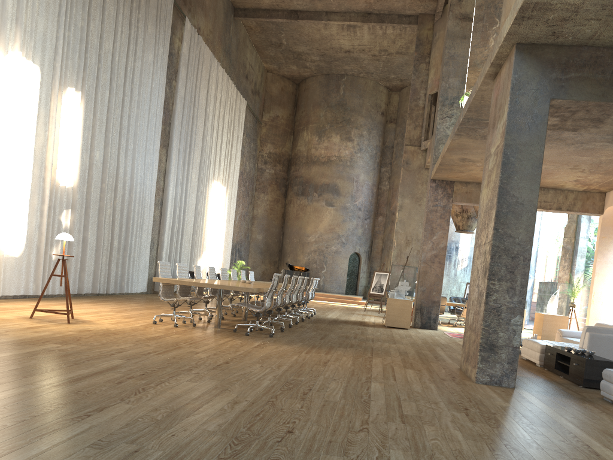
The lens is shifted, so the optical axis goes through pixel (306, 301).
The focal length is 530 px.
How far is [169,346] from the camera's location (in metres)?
6.38

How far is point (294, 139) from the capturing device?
2875cm

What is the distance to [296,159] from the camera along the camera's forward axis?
28.4m

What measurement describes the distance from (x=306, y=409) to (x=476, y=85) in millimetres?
5634

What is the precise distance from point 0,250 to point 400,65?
70.0 ft

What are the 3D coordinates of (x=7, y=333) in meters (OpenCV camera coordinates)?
(-3.47, 0.37, 6.10)

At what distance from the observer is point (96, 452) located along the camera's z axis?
2693 millimetres

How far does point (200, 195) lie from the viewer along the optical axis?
63.1ft

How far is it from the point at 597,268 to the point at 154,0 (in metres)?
13.5

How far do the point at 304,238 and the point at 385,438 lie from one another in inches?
968

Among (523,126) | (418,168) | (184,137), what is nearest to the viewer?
(523,126)

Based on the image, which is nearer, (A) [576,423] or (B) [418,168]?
(A) [576,423]

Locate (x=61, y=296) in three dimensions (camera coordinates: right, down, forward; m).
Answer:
(-5.47, -0.10, 11.74)

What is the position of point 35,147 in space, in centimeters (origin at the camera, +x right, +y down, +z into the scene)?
(-521, -296, 1010)

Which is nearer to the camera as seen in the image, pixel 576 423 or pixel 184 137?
pixel 576 423

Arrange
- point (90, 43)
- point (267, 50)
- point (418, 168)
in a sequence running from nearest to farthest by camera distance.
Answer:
point (90, 43) < point (418, 168) < point (267, 50)

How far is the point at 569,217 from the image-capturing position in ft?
56.6

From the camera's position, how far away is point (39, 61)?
32.5 ft

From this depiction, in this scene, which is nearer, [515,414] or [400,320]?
[515,414]

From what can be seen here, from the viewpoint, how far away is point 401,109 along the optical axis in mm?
28079

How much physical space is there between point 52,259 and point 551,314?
26.5 meters

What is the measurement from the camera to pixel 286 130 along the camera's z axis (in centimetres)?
2872

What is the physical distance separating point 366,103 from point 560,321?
18.0 metres
